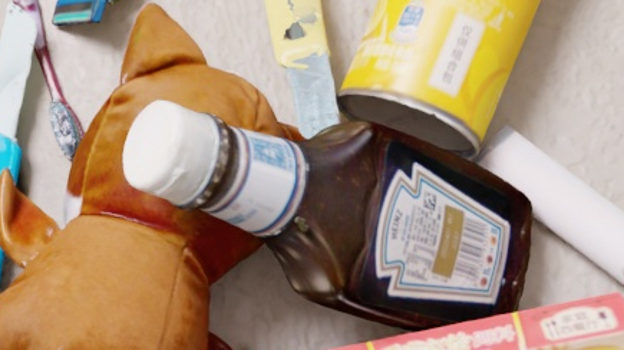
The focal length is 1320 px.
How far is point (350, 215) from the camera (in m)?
0.522
